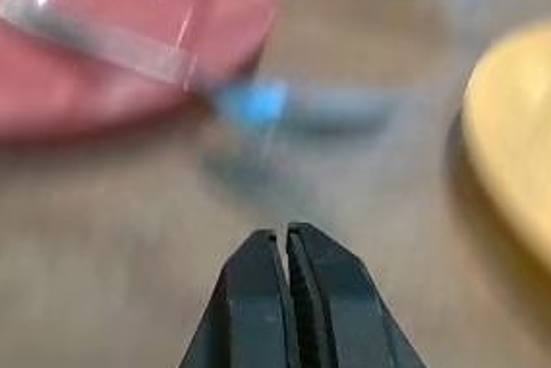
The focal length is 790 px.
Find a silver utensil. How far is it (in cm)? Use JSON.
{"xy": [256, 103], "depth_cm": 24.6}
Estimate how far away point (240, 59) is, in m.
0.260
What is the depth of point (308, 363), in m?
0.078
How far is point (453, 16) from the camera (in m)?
0.329
